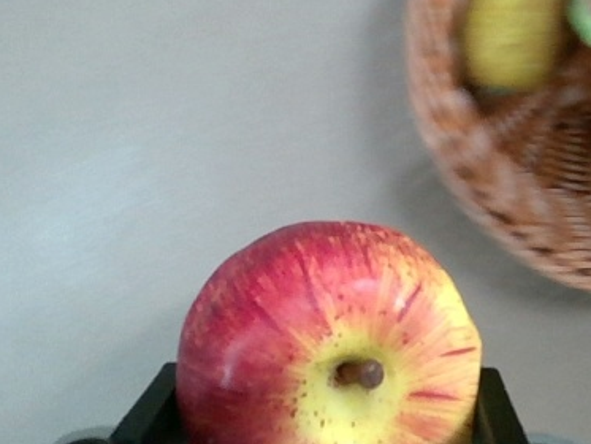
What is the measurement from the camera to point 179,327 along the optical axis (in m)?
0.36

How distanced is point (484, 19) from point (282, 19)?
0.12 meters

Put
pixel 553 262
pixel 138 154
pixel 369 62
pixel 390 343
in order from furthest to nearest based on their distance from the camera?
pixel 138 154, pixel 369 62, pixel 553 262, pixel 390 343

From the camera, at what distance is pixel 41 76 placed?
349 millimetres

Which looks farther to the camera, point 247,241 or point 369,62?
point 247,241

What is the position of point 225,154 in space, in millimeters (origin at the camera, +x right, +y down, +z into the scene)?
(-38, -38, 345)

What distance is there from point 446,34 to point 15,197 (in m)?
0.25

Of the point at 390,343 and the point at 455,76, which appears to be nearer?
the point at 390,343

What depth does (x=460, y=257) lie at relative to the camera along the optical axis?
1.119ft

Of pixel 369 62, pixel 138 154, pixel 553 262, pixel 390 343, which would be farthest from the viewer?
pixel 138 154

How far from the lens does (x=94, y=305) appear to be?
368 mm

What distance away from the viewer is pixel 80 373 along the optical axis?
37.6 cm

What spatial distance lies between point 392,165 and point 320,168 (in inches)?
1.56

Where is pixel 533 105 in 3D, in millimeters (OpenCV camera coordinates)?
(124, -61, 305)

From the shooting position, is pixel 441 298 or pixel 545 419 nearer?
pixel 441 298

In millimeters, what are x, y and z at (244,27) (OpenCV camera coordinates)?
(-27, -106, 333)

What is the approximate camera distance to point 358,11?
0.33 metres

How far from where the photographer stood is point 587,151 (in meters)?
0.31

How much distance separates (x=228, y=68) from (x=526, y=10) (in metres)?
0.16

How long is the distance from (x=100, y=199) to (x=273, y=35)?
0.435 ft

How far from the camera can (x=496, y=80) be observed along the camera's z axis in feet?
0.88

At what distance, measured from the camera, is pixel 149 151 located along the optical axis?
0.35 metres

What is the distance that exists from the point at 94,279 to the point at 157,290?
0.119 feet
